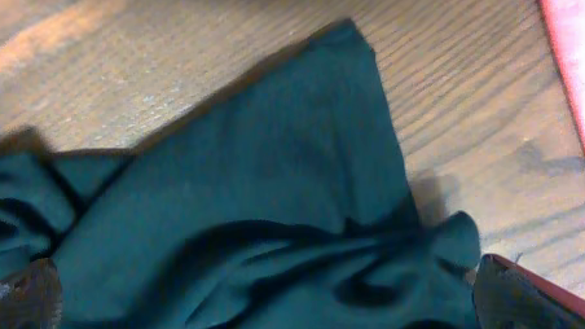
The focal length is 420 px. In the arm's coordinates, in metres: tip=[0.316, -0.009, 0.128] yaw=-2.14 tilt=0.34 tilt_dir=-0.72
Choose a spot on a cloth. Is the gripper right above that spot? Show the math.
Cloth: pixel (249, 258)
Spot straight below the gripper: (252, 179)
Offset right in the picture ≈ -0.001 m
Offset up in the picture ≈ -0.042 m
Picture right, in the arm's axes = (cos(yaw), sin(yaw)) = (cos(-2.14), sin(-2.14)) = (-0.539, -0.842)
Picture up, in the arm's axes = (-sin(yaw), cos(yaw)) = (0.842, -0.539)
Move = offset right × picture right + offset up × picture up = -0.001 × (-0.539, -0.842) + (-0.042) × (0.842, -0.539) = (-0.035, 0.023) m
Target = tip + move = (0.316, -0.009) + (-0.035, 0.023) = (0.281, 0.014) m
Length of the move = √((-0.035)² + 0.023²) = 0.042 m
Lined up (within 0.02 m)? 0.042 ≥ 0.02, so no
